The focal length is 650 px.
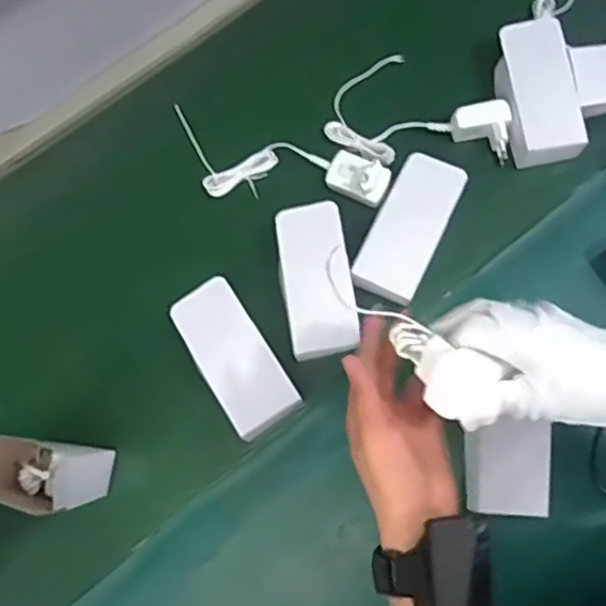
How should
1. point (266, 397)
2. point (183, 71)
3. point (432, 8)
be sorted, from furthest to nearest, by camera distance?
point (183, 71)
point (432, 8)
point (266, 397)

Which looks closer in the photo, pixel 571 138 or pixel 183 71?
pixel 571 138

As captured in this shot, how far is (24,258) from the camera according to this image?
0.772 metres

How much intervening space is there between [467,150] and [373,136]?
0.101 m

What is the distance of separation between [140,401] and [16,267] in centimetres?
20.3

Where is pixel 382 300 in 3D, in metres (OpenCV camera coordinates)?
(0.080, -0.003, 0.629)

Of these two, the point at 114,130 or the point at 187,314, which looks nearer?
the point at 187,314

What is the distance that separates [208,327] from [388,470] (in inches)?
11.17

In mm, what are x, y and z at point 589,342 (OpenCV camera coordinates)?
(173, 23, 370)

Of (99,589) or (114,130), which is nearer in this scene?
(99,589)

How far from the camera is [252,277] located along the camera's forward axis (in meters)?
0.825

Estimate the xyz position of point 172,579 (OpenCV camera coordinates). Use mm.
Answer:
(-117, 257, 625)

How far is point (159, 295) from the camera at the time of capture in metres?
0.814

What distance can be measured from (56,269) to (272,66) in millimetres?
342

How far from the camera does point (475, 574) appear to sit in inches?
13.25

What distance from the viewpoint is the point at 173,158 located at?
0.807 meters

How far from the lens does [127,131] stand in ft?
2.590

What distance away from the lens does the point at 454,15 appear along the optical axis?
2.304ft

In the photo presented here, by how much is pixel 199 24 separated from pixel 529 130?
39.9cm

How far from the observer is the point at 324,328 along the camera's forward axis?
610mm

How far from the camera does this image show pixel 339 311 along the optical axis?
613mm

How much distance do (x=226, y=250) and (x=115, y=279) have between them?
0.434ft

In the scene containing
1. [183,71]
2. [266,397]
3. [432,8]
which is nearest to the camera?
[266,397]
